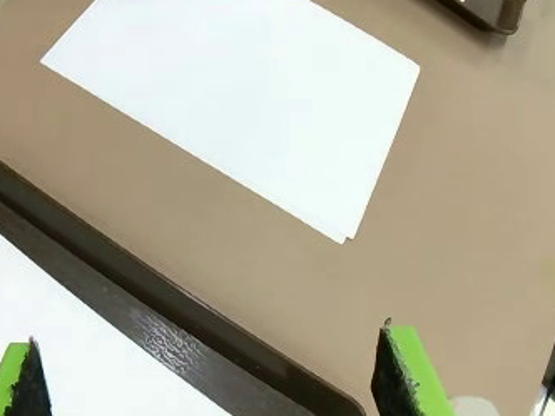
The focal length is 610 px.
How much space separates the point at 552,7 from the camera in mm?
719

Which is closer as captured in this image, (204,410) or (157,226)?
(204,410)

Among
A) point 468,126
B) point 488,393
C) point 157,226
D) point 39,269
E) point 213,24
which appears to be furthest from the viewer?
point 468,126

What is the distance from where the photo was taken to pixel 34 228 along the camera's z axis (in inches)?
16.37

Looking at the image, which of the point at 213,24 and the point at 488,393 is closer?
the point at 488,393

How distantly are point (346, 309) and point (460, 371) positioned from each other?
4.70 inches

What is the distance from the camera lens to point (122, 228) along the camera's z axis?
44.3 cm

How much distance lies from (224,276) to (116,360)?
0.343 feet

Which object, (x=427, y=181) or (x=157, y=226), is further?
(x=427, y=181)

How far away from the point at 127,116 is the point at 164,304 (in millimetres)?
160

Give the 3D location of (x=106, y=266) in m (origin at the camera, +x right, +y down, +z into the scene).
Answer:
(-0.122, 0.043, 0.420)

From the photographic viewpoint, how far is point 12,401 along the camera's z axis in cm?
11.0

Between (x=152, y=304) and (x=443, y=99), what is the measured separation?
35.4cm

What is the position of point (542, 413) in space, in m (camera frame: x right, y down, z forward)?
(0.328, 0.250, 0.661)

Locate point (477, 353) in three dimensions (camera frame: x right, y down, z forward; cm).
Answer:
(17.7, 12.8, 50.3)

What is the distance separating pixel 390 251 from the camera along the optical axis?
1.669ft

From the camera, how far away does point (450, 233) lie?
53.6 cm

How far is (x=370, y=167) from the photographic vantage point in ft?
1.74

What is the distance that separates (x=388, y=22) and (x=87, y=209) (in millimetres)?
364

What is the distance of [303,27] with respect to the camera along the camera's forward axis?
1.856 ft

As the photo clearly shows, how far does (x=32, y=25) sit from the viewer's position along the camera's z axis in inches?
18.80

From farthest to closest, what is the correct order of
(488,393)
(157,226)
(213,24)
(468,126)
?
(468,126)
(213,24)
(488,393)
(157,226)

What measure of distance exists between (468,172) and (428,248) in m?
0.10
